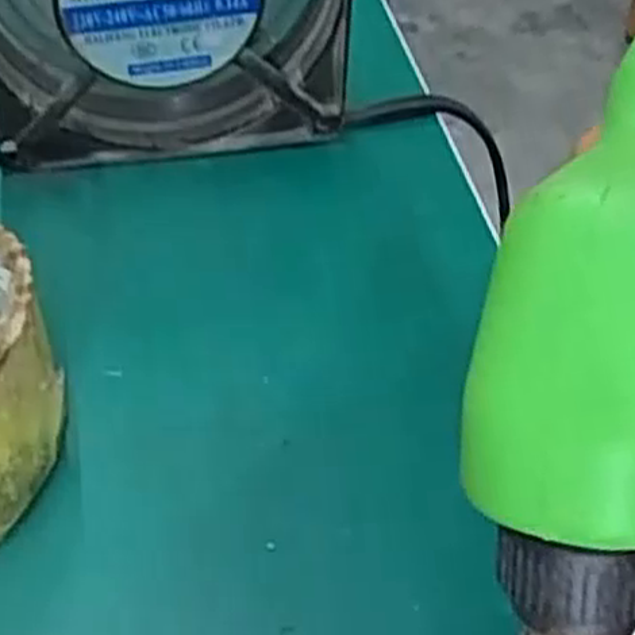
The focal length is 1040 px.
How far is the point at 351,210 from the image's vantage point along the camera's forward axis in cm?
35.2

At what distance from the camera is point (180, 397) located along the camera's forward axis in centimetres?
29.3

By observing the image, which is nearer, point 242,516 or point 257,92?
point 242,516

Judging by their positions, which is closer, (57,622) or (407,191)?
(57,622)

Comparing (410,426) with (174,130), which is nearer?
(410,426)

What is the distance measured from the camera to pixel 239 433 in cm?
28.4

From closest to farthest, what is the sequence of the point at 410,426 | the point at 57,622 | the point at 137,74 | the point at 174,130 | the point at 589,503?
the point at 589,503 → the point at 57,622 → the point at 410,426 → the point at 137,74 → the point at 174,130

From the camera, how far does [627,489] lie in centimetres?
11.9

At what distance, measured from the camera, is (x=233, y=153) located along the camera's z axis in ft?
1.19

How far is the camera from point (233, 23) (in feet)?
1.06

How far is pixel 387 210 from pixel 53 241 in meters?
0.11

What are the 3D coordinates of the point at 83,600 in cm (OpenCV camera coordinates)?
(-5.6, 6.7, 24.9)

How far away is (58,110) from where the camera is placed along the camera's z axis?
13.25 inches

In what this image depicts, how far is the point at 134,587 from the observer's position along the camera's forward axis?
0.25 m

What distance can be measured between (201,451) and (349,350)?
0.177ft

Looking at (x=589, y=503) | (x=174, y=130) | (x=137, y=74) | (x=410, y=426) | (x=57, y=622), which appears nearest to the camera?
(x=589, y=503)

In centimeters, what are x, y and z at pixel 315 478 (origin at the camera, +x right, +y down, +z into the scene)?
(-0.1, 4.2, 27.4)

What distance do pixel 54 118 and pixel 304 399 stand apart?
0.429 feet

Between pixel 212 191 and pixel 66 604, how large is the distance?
0.510 feet

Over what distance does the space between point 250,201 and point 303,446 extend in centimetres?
10.3

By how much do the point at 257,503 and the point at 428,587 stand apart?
0.05 m

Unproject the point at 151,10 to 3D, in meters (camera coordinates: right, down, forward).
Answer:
(-0.051, -0.094, 0.315)

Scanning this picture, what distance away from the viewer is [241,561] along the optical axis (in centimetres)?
25.8
